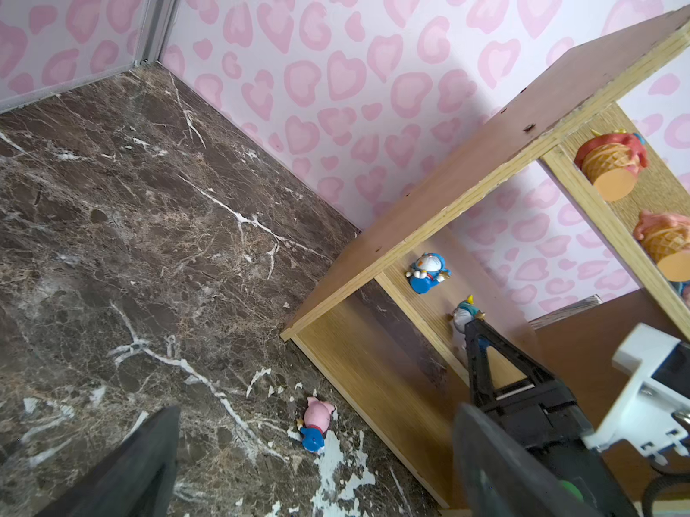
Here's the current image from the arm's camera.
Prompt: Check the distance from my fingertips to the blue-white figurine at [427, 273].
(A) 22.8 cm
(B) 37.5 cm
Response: A

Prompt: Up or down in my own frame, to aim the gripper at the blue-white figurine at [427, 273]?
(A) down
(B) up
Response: A

